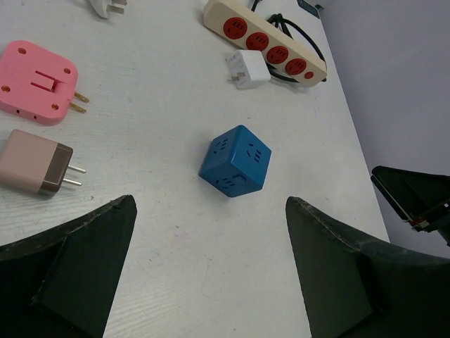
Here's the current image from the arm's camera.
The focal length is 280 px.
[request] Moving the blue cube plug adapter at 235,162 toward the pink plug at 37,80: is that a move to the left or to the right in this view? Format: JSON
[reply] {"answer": "left"}
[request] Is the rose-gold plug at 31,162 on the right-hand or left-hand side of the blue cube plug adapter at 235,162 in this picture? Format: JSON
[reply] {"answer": "left"}
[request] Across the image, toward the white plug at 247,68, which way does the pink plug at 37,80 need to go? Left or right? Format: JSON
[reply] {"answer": "right"}
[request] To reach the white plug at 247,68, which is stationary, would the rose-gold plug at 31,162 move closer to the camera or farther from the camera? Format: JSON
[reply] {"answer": "farther"}
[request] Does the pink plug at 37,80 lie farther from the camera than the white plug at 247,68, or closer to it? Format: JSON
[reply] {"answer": "closer"}
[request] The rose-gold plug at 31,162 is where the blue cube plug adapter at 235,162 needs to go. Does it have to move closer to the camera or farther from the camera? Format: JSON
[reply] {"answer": "closer"}
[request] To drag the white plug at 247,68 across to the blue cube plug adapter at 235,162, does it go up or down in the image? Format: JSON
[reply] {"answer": "down"}
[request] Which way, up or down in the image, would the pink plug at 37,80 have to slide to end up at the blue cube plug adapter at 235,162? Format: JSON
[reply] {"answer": "down"}
